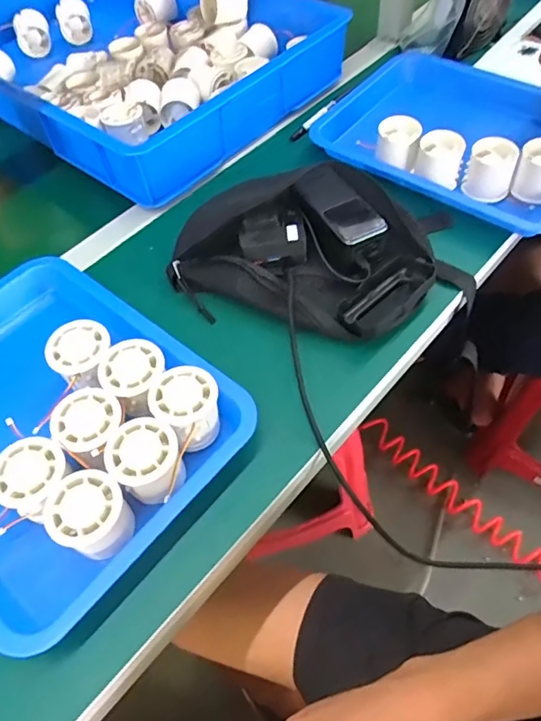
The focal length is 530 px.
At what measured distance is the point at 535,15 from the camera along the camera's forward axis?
33.80 inches

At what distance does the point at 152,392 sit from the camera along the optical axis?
45.1 centimetres

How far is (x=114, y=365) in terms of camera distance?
47.2 cm

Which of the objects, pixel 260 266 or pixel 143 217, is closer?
pixel 260 266

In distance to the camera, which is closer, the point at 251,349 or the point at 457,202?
the point at 251,349

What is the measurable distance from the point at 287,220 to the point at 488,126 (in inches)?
15.48

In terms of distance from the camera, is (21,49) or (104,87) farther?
(21,49)

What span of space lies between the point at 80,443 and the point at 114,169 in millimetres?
375

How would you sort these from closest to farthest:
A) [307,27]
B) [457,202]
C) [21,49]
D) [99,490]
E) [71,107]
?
[99,490] → [457,202] → [71,107] → [307,27] → [21,49]

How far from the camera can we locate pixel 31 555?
0.438 m

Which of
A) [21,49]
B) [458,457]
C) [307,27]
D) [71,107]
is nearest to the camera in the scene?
[71,107]

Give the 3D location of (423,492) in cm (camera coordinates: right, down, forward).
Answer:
(32.6, 28.1, 113.0)

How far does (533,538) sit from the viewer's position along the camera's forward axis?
44.29 inches

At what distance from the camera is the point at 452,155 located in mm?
640

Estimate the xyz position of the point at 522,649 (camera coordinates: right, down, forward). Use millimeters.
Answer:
(172, 197, 363)

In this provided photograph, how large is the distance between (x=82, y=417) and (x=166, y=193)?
1.097 ft

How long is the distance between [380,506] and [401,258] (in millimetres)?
659

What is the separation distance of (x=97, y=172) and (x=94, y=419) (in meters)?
0.394

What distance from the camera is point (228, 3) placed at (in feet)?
2.672

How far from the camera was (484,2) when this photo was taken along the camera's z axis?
2.617ft

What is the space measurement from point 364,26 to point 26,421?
1.189 metres

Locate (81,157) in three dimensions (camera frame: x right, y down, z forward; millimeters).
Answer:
(-250, -268, 702)

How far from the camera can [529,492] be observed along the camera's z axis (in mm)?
1086
